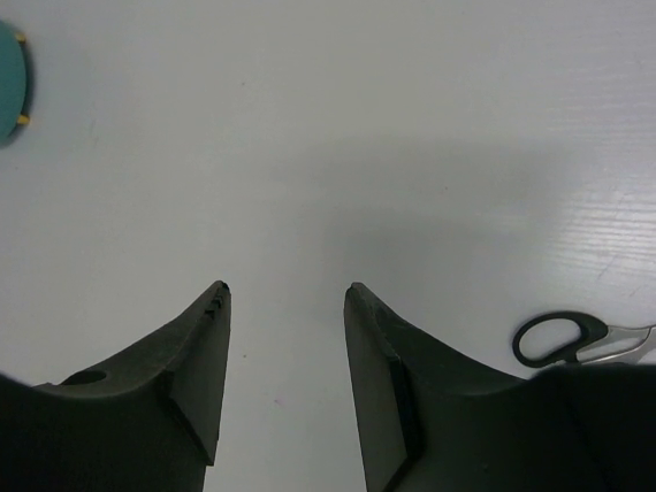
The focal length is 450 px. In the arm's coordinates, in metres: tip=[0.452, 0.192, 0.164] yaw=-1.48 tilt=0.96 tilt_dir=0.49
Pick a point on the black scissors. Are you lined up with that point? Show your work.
Black scissors: at (595, 333)
Spot straight below the gripper: (416, 257)
Gap right in the image ~ 0.101 m
Gap up in the image ~ -0.041 m
Image right, in the arm's axes = (cos(yaw), sin(yaw)) = (cos(-1.48), sin(-1.48)) = (0.091, -0.996)
Image up, in the arm's axes = (-sin(yaw), cos(yaw)) = (0.996, 0.091)
Move = gap right * image right + gap up * image up = 0.101 * (0.091, -0.996) + (-0.041) * (0.996, 0.091) = (-0.032, -0.104) m
Target = tip + move = (0.452, 0.192) + (-0.032, -0.104) = (0.420, 0.088) m
Distance to move = sqrt((-0.032)**2 + (-0.104)**2) = 0.109 m
Lined up (within 0.02 m)? 0.109 >= 0.02, so no
